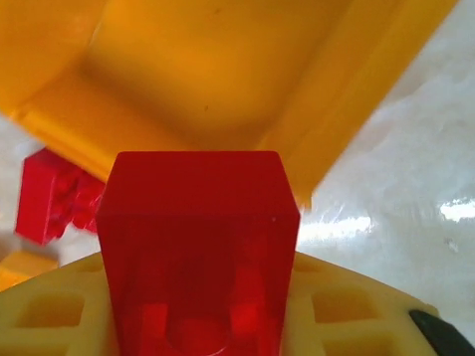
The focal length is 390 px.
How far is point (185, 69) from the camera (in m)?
0.19
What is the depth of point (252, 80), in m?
0.18
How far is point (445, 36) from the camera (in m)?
0.16
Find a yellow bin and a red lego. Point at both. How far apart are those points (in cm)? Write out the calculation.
Yellow bin: at (144, 13), depth ~ 18.5 cm
Red lego: at (198, 227), depth ~ 5.9 cm
Offset in the image plane ~ 7.1 cm
Depth offset = 18.5 - 5.9 = 12.6 cm
Straight-line distance = sqrt(offset in the image plane**2 + depth offset**2) = sqrt(7.1**2 + 12.6**2) = 14.5 cm
